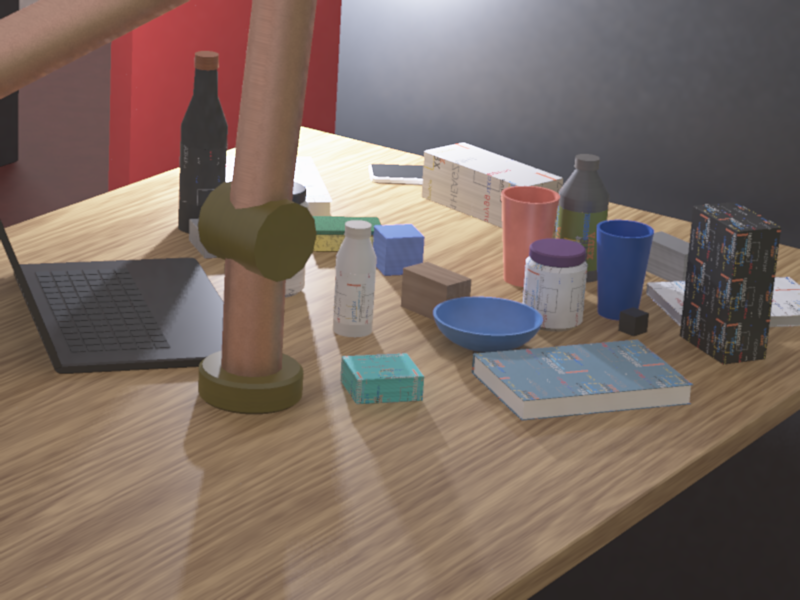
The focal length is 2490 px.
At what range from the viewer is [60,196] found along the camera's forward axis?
5545 mm

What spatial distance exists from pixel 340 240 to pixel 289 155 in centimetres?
57.2

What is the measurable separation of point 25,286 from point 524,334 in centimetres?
56.8

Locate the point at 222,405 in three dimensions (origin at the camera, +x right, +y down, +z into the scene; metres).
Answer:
(-0.188, 0.112, 2.640)

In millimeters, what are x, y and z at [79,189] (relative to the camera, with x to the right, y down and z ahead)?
(-722, -249, 5600)

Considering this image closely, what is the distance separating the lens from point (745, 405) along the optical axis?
9.013ft

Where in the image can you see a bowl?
(487, 323)

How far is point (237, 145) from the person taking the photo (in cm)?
258.7

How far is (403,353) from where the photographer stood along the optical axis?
2753 mm

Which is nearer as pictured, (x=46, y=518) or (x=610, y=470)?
(x=46, y=518)

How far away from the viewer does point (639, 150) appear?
137.88 inches

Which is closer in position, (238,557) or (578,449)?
(238,557)

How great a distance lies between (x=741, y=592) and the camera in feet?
11.807

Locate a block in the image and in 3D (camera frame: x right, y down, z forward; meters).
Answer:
(633,321), at (0.275, 0.025, 2.925)

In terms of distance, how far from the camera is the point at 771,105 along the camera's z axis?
3371 millimetres

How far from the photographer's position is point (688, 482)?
2597 millimetres

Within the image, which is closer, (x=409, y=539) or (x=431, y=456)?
(x=409, y=539)

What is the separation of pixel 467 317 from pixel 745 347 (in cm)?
32.5

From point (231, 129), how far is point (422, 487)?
6.400ft
